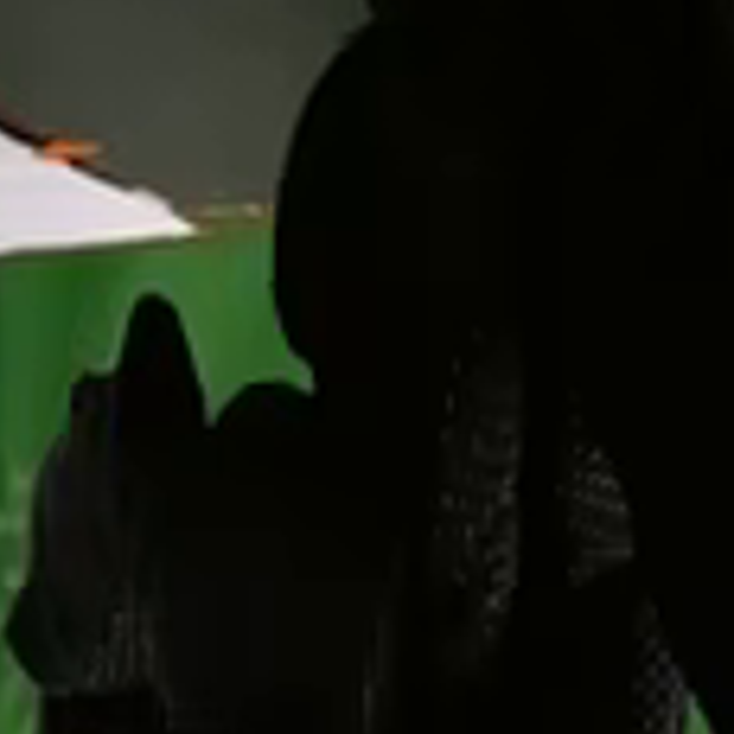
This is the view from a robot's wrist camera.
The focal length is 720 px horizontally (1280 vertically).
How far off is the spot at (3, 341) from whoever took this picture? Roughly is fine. approximately 1.3m
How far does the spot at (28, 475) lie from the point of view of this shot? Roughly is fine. approximately 1.3m
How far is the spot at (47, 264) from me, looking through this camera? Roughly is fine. approximately 1.3m
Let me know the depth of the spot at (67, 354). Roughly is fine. approximately 1.3m
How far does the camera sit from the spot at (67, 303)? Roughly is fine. approximately 1.3m
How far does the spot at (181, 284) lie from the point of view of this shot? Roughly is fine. approximately 1.3m
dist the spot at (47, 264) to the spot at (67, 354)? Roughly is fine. approximately 0.1m
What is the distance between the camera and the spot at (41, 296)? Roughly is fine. approximately 1.3m
